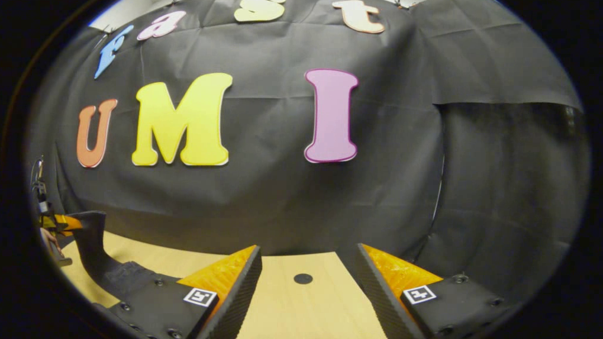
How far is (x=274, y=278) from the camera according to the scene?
0.486 meters

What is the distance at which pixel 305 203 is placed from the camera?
0.615 meters

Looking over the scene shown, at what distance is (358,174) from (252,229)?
1.373 ft

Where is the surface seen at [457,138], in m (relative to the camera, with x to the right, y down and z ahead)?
(0.614, -0.144, 0.566)

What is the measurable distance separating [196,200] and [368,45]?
0.903 metres

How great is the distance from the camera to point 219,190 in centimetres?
55.2

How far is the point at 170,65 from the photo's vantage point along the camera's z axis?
1.613 feet

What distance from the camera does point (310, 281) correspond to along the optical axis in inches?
18.63

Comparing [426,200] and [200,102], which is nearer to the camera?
[200,102]

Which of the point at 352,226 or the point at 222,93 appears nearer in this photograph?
the point at 222,93

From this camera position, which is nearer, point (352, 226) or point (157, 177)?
point (157, 177)

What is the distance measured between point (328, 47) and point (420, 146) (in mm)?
561

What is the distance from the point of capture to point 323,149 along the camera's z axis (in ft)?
1.900

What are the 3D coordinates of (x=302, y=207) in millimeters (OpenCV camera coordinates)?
(1, 141, 616)

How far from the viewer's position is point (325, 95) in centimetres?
56.0

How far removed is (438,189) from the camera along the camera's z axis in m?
0.656

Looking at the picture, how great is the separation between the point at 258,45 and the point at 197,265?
2.940 feet
